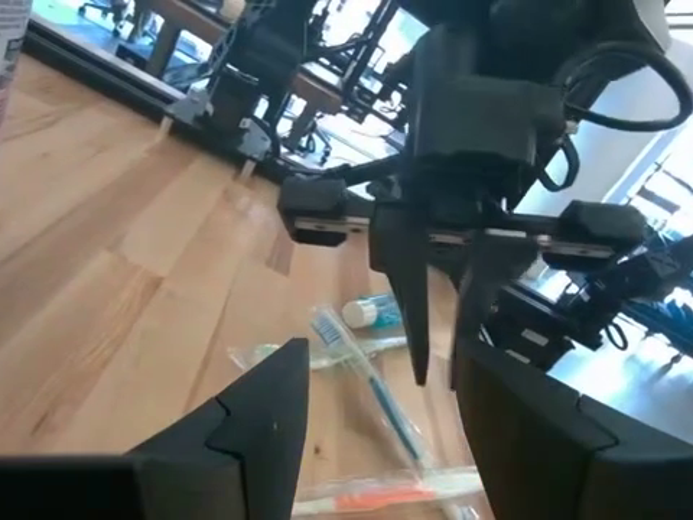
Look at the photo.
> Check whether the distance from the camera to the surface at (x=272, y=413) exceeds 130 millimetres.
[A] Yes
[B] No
B
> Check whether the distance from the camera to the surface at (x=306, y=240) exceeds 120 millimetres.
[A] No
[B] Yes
B
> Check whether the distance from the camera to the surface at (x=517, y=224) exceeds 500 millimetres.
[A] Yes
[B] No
B
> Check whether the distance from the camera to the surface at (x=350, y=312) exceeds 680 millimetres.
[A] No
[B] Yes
A
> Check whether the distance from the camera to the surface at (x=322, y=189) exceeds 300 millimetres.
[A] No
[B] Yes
A
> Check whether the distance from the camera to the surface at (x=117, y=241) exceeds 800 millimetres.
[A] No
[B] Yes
A
